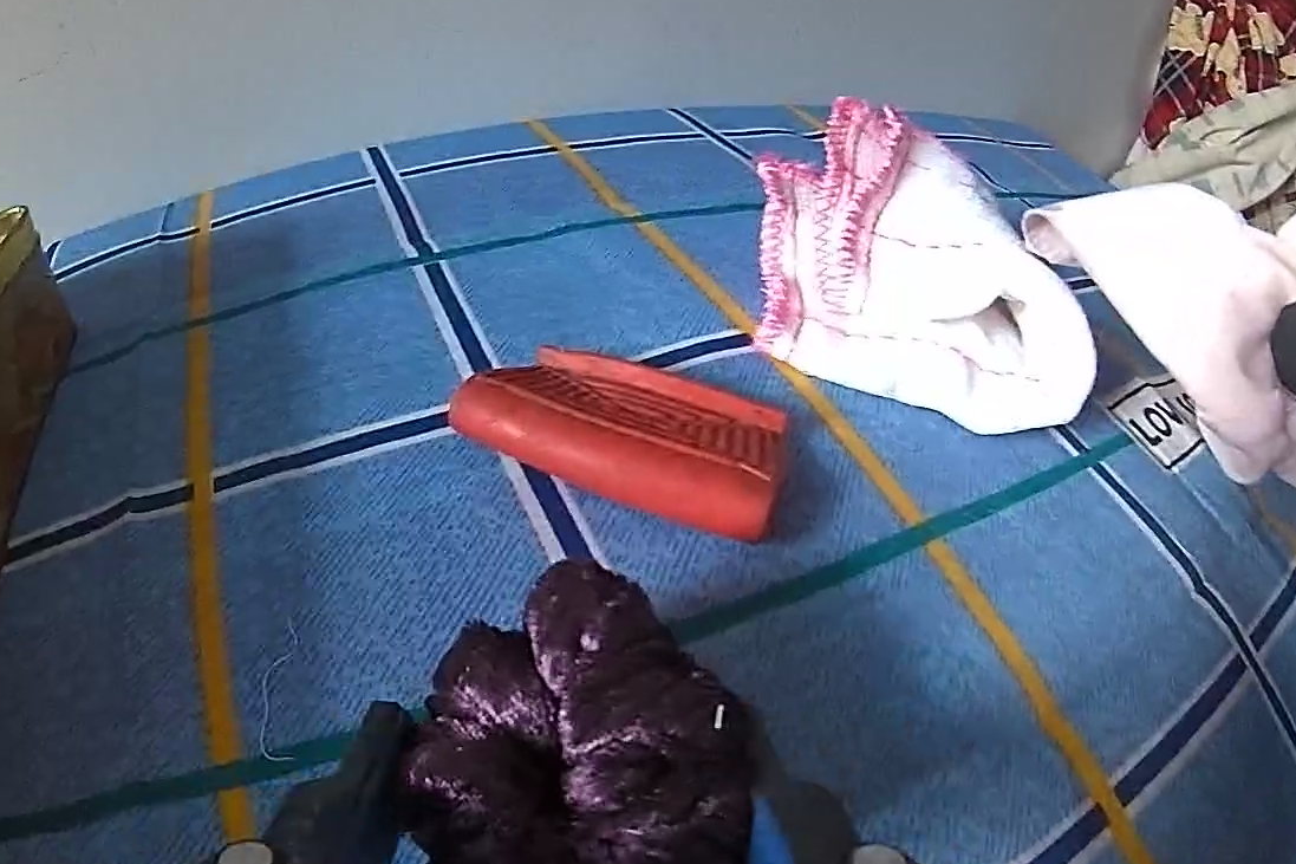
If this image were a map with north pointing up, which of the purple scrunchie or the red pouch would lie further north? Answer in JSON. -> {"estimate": "the red pouch"}
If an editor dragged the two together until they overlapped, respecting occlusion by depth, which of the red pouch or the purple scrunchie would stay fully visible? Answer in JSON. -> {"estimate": "the purple scrunchie"}
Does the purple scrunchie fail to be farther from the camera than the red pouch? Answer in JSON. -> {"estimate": "yes"}
